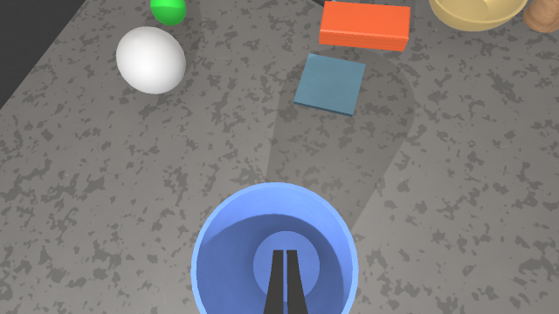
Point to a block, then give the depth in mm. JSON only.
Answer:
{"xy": [365, 25], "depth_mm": 323}

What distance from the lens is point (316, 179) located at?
295 mm

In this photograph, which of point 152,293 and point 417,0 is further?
point 417,0

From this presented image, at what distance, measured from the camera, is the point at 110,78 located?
1.173 feet

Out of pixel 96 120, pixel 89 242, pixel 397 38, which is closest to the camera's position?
pixel 89 242

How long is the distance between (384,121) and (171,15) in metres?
0.265

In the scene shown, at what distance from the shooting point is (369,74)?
0.329 metres

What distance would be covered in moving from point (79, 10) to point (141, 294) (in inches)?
14.35

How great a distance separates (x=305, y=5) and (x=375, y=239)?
10.97 inches

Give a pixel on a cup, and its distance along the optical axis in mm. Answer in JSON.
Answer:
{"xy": [251, 242], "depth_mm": 253}

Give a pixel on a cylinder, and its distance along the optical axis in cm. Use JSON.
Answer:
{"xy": [542, 16], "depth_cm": 31.3}

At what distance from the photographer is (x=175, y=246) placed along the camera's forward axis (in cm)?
28.5

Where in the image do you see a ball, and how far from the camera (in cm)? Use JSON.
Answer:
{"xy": [150, 60], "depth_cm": 28.8}

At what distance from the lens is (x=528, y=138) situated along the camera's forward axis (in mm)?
290

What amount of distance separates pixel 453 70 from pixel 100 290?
40.7 cm

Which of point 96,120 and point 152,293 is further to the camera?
point 96,120

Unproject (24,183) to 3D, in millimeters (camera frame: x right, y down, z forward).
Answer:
(-268, 28, 321)

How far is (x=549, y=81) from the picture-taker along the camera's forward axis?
1.009ft

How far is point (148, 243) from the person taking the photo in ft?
0.944

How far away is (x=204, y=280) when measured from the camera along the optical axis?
6.94 inches

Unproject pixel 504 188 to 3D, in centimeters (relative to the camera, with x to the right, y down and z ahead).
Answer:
(20.3, 2.9, 27.6)

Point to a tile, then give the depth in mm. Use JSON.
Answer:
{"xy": [329, 85], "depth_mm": 323}
